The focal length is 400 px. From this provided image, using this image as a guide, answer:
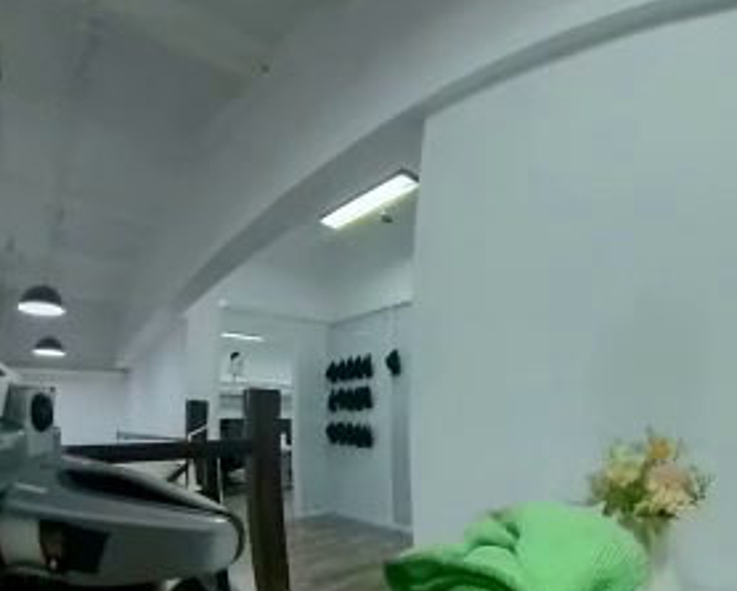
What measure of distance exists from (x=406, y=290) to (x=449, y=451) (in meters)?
3.33

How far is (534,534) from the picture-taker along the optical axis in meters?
0.09

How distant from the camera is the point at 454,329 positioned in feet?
3.48

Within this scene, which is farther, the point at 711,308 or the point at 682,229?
the point at 682,229

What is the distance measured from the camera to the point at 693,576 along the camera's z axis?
0.42m

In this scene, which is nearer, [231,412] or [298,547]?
[298,547]

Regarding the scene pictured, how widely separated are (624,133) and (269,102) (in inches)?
96.05

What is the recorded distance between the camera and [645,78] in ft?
2.66

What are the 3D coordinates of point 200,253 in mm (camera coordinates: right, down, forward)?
(-1200, -328, 3146)

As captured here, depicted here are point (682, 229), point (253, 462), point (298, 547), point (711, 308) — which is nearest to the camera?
point (711, 308)

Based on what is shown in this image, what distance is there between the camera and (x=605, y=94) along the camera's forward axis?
0.88m

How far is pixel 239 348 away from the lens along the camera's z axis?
16.746 ft

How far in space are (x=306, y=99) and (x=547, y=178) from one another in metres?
1.67

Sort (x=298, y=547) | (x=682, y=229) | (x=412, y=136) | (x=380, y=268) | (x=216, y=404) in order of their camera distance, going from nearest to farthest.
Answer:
(x=682, y=229) → (x=412, y=136) → (x=298, y=547) → (x=216, y=404) → (x=380, y=268)

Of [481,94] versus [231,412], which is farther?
[231,412]

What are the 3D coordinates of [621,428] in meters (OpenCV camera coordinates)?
(0.475, 0.240, 0.635)

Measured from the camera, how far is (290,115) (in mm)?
2360

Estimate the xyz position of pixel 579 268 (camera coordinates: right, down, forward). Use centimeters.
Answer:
(44.0, -7.9, 81.0)

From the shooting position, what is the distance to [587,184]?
852mm

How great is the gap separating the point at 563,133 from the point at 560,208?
0.702 feet

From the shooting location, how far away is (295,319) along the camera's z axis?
536.9 cm

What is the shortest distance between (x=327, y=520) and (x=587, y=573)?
505.2 centimetres

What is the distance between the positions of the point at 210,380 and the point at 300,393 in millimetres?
1169
